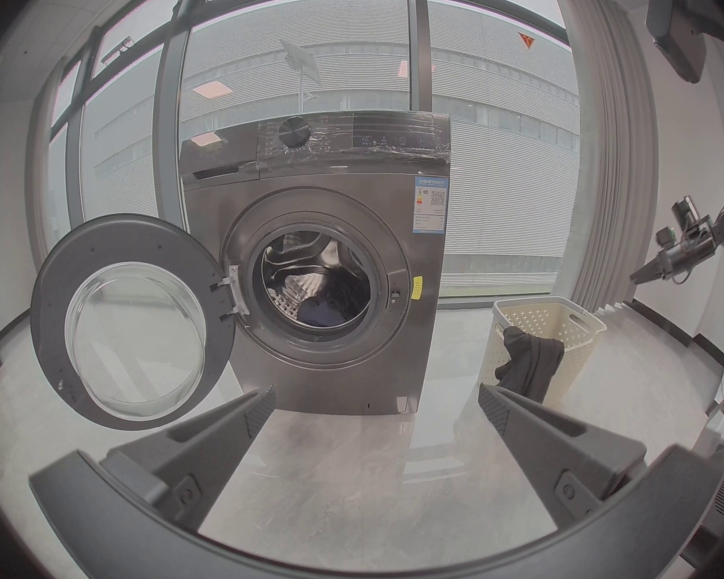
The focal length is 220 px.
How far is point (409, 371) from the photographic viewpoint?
572mm

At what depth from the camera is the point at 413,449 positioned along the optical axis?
556 millimetres

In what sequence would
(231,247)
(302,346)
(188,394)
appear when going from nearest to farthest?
(188,394) < (231,247) < (302,346)

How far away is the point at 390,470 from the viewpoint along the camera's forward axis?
502 millimetres

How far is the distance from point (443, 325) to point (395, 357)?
27.56 inches

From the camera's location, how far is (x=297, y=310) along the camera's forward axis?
69.0cm

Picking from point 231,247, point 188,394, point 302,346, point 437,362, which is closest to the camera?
point 188,394

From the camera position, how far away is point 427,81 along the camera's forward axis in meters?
0.724

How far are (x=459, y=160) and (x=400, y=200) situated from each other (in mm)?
914

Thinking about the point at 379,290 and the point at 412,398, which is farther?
the point at 412,398

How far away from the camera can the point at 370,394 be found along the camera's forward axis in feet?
2.024

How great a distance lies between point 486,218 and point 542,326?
0.701 m

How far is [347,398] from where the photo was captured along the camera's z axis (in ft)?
2.061

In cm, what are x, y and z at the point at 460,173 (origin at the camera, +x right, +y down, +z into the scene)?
(53.0, -62.7, 101.5)

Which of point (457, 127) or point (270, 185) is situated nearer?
point (270, 185)

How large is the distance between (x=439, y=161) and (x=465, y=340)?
92.2 centimetres

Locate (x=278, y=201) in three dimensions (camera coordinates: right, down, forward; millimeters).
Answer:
(-169, -175, 404)

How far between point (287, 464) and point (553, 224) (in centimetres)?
183.8

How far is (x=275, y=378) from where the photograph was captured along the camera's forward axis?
1.998 ft

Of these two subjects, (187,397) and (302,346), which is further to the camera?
(302,346)

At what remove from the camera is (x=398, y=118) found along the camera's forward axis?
32.6cm

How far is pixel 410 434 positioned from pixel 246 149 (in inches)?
33.88

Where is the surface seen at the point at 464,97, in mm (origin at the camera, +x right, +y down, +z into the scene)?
(535, -1014, 819)
